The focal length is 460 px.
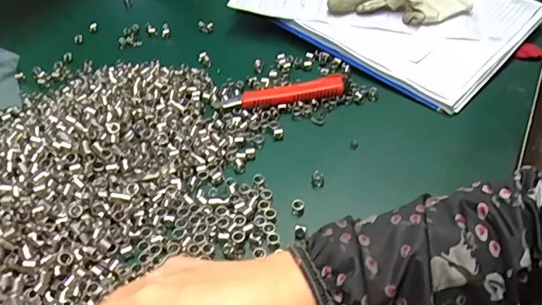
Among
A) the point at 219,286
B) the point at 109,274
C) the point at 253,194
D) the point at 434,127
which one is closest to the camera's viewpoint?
the point at 219,286

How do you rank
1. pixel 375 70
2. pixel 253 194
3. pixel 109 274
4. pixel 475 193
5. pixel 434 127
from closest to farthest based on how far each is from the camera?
pixel 475 193, pixel 109 274, pixel 253 194, pixel 434 127, pixel 375 70

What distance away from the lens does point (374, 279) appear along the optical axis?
254mm

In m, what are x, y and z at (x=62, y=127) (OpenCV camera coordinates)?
(-0.184, -0.022, 0.403)

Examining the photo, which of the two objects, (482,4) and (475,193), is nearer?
(475,193)

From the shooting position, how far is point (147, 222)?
37.1 cm

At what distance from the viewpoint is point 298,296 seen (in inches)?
9.76

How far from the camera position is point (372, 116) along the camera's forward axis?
1.533 ft

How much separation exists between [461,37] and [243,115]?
265 mm

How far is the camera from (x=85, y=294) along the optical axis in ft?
1.074

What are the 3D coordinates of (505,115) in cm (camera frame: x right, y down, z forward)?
(24.5, -3.9, 47.9)

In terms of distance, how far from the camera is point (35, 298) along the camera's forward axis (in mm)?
321

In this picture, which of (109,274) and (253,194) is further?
(253,194)

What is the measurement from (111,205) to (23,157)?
3.37 inches

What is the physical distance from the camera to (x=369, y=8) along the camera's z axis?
1.801 ft

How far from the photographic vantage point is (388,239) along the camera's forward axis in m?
0.268

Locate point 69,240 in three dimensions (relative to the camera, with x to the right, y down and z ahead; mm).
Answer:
(-149, 65, 339)

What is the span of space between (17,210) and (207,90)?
0.738 feet

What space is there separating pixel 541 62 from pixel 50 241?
519 millimetres

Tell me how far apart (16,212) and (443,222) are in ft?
0.989

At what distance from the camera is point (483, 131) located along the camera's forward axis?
0.465m

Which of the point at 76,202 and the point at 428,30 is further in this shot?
the point at 428,30

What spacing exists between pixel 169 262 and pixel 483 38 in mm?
425
